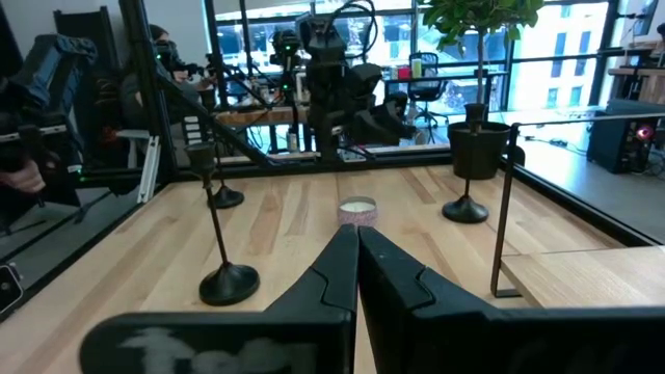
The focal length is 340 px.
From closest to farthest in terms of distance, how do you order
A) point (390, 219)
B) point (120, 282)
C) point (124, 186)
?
point (120, 282) < point (390, 219) < point (124, 186)

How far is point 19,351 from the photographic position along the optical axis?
0.314 meters

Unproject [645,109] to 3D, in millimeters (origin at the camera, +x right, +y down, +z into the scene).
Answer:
(2684, -635, 2832)

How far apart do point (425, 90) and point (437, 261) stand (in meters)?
4.624

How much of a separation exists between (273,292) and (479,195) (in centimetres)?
40.5

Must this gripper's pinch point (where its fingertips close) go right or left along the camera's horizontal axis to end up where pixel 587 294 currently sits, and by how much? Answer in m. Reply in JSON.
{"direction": "right", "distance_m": 0.204}

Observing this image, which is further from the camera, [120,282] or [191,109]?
[191,109]

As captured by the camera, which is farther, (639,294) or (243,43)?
(243,43)

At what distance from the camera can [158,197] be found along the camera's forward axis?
67.8cm

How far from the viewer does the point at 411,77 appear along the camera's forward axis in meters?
4.318

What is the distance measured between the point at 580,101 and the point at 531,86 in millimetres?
566

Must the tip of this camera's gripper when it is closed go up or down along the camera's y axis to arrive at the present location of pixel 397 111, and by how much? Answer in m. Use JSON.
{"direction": "up", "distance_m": 0.144}

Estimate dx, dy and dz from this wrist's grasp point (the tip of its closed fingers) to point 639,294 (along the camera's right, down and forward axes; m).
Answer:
(0.244, 0.072, 0.165)

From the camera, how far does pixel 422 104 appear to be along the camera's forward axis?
4741 mm

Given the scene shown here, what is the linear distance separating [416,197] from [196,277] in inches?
14.93

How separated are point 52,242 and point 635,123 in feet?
15.125

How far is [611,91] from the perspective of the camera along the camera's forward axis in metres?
3.517

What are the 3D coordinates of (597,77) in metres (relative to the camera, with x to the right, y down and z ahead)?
(3.011, -1.203, 3.742)

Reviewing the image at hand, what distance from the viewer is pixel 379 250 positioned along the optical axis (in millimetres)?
84

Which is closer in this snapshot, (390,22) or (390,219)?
(390,219)

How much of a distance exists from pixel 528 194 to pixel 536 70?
424.2 centimetres

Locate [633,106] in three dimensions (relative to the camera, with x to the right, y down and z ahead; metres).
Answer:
(2.678, -0.688, 2.940)

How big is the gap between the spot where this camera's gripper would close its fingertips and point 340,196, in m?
0.518

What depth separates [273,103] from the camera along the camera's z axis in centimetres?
184.6

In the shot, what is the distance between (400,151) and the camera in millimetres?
817

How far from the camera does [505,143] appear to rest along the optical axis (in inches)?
24.96

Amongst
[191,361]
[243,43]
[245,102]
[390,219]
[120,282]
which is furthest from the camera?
[243,43]
